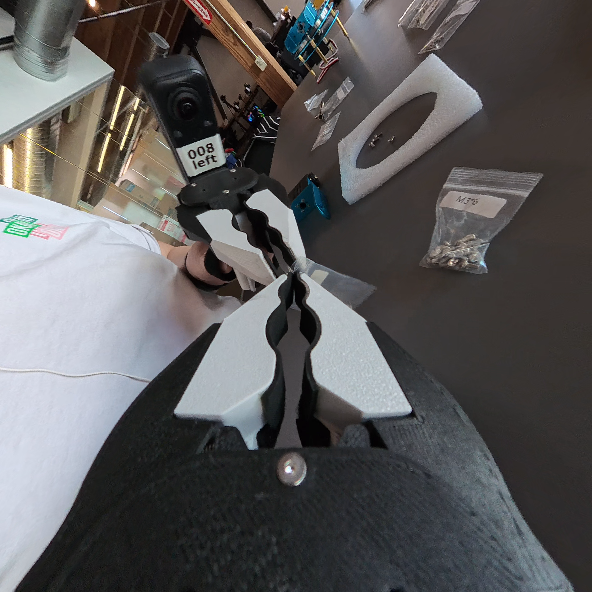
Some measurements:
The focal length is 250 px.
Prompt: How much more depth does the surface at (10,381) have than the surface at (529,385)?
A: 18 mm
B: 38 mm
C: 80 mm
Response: C

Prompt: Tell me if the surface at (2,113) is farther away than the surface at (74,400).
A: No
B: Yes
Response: B

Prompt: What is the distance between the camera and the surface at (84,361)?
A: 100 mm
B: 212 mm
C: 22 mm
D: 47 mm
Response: B

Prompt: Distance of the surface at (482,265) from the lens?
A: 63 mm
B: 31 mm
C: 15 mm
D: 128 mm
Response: D

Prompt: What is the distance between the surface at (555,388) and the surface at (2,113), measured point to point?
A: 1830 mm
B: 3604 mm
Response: B

